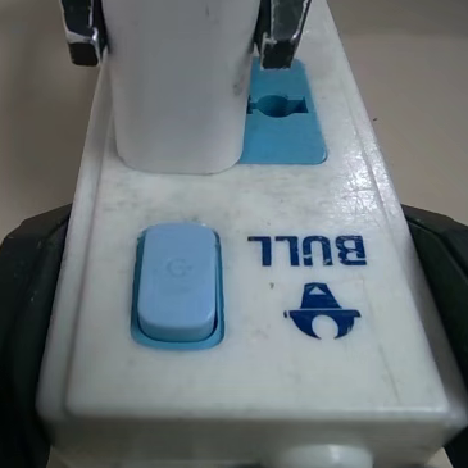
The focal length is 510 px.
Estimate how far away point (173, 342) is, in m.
0.069
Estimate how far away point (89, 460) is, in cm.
7.1
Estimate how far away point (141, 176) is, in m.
0.089
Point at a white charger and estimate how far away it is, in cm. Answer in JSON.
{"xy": [172, 12], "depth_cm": 6.6}
